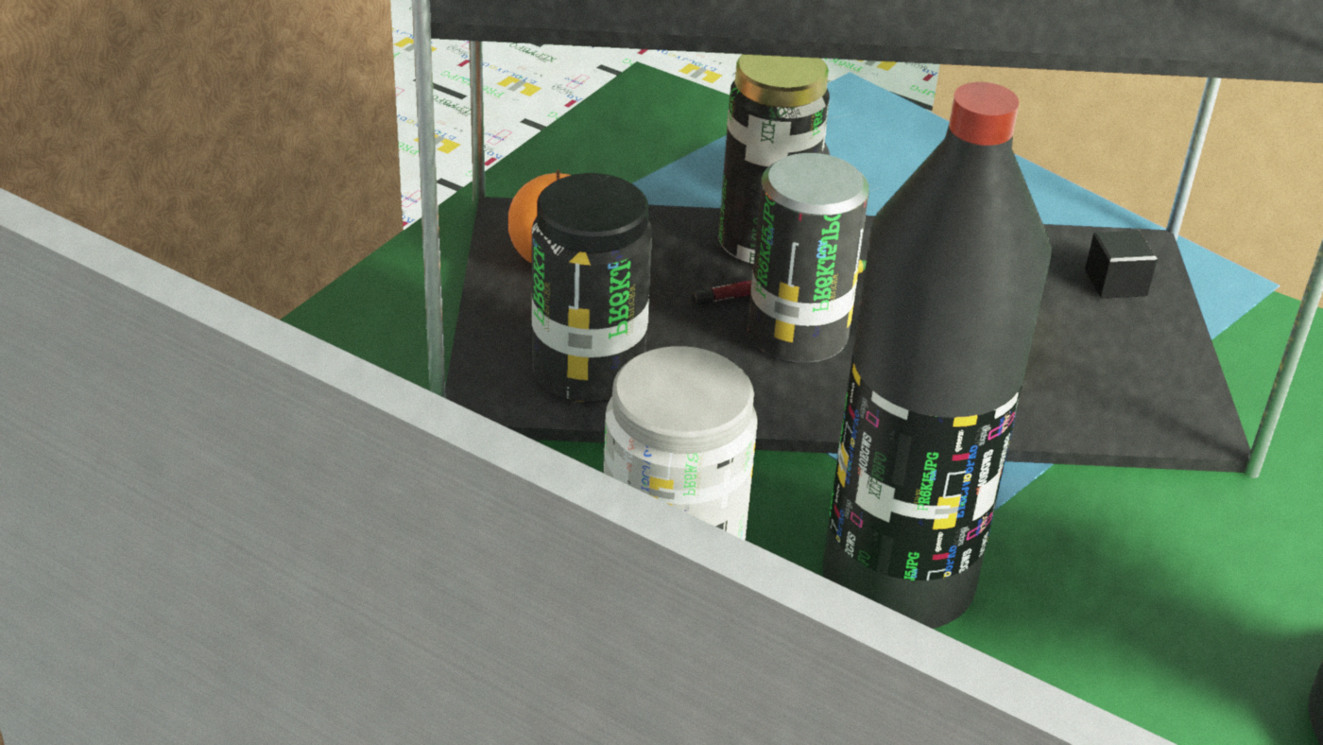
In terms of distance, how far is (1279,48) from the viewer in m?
0.937

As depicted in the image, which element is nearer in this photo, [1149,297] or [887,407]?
[887,407]

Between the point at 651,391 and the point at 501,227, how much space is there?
0.365 m

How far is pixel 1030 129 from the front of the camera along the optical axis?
8.665 ft

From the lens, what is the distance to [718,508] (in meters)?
0.933

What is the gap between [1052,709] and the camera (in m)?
0.607

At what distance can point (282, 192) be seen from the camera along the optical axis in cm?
157.0

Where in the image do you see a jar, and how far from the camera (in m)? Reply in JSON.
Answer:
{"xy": [589, 284], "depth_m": 1.045}

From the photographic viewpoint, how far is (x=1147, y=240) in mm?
1276

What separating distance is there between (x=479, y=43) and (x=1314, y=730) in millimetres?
671

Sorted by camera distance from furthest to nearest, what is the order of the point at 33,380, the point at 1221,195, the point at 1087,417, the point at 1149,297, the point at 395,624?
1. the point at 1221,195
2. the point at 1149,297
3. the point at 1087,417
4. the point at 33,380
5. the point at 395,624

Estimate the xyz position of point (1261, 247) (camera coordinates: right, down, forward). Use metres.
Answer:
(0.849, -0.177, 2.535)

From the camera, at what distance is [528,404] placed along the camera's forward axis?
1.106 meters

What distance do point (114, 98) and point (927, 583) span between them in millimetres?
750

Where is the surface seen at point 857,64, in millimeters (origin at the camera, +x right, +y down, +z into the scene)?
(332, -520, 3029)

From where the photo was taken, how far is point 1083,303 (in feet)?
3.984

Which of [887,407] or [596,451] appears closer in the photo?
[887,407]

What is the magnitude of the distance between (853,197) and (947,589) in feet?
0.825
